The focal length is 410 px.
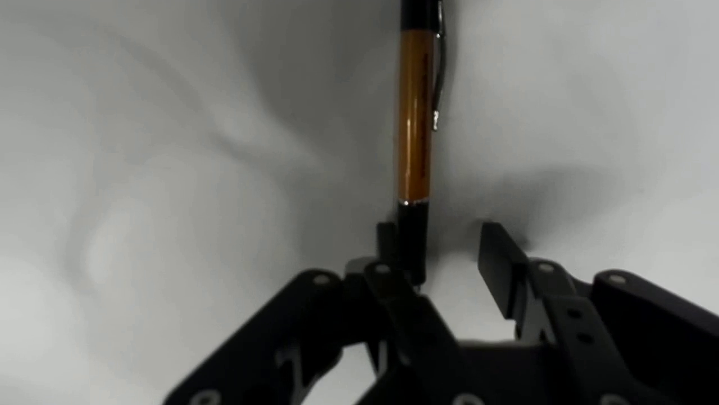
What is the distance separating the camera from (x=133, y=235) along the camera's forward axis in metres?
0.174

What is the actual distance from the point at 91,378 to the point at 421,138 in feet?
0.629

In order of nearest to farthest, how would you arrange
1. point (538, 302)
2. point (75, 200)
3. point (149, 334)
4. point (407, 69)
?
point (538, 302)
point (407, 69)
point (75, 200)
point (149, 334)

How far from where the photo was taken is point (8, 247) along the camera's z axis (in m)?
0.177

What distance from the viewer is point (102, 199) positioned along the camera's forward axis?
16.9 cm

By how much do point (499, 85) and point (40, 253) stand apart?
202 millimetres

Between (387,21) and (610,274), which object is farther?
(387,21)

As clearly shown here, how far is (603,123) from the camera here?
15.8cm

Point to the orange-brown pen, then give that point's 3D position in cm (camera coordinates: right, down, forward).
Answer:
[415,112], at (1.9, -3.3, 14.7)

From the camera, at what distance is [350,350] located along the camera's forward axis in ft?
0.627

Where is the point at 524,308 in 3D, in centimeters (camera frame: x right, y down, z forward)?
(5.0, 3.2, 12.7)

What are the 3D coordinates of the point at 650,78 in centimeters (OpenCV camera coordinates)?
(10.7, -4.7, 15.3)

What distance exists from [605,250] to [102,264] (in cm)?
21.5

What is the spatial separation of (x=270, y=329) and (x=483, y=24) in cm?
12.4

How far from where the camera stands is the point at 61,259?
17.8cm

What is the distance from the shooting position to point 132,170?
0.165 metres

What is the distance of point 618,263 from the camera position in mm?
176

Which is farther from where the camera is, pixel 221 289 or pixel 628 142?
pixel 221 289
